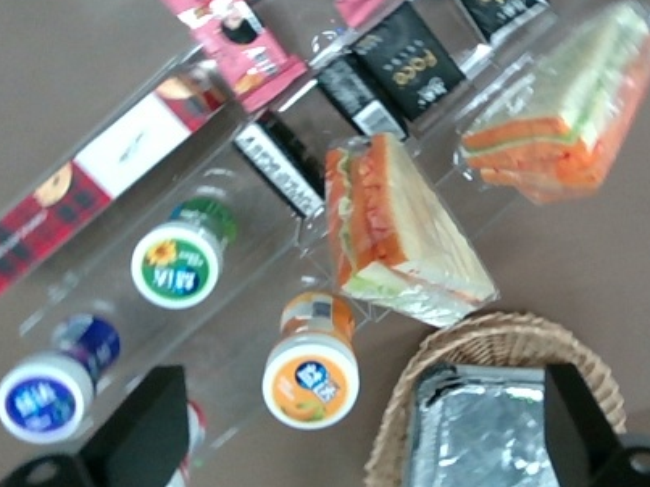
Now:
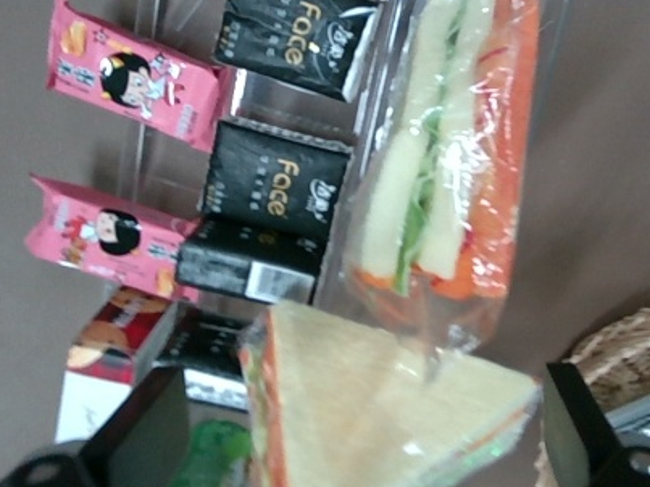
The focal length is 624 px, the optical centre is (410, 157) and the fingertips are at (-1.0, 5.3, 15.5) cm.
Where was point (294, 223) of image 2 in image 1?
[402, 95]
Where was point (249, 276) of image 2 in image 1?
[365, 107]
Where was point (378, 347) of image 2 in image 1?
[435, 200]
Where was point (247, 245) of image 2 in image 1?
[373, 88]
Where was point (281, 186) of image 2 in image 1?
[415, 66]
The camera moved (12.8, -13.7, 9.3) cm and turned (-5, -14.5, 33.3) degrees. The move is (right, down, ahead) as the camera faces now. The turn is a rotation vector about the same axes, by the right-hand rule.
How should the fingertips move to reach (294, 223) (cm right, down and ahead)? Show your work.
Match in image 1: (402, 95)
Lens distortion: small
Corrected for the turn = (402, 95) rotated by (5, 14.5, -33.3) degrees = (504, 10)
Disparity in y = 10 − 223 = -213 px
Pixels from centre = 10 − 157 = -147 px
Depth = (focal length × move down − pixels from centre × move ahead) / disparity = (624 × (-13.7) − (-147) × 9.3) / (-213) = (-8548.8 − (-1367.1)) / (-213) = -7181.7 / (-213) = 33.7 cm
Right of the camera = (x − centre x) × depth / focal length = (294 − 410) × 33.7 / 624 = -6.3 cm
Down from the camera = (y − centre y) × depth / focal length = (223 − 157) × 33.7 / 624 = 3.6 cm
From the fingertips = (right, down, depth) − fingertips = (-6.3, 3.6, 33.7) − (-1.0, 5.3, 15.5) = (-5.3, -1.7, 18.2) cm
Would the fingertips close on that exact spot? no
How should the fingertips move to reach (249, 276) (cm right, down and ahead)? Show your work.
Match in image 1: (365, 107)
Lens distortion: small
Corrected for the turn = (365, 107) rotated by (5, 14.5, -33.3) degrees = (479, 42)
Disparity in y = 42 − 276 = -234 px
Pixels from centre = 42 − 157 = -115 px
Depth = (focal length × move down − pixels from centre × move ahead) / disparity = (624 × (-13.7) − (-115) × 9.3) / (-234) = (-8548.8 − (-1069.5)) / (-234) = -7479.3 / (-234) = 32.0 cm
Right of the camera = (x − centre x) × depth / focal length = (249 − 410) × 32.0 / 624 = -8.3 cm
Down from the camera = (y − centre y) × depth / focal length = (276 − 157) × 32.0 / 624 = 6.1 cm
From the fingertips = (right, down, depth) − fingertips = (-8.3, 6.1, 32.0) − (-1.0, 5.3, 15.5) = (-7.3, 0.8, 16.5) cm
Would the fingertips close on that exact spot? no
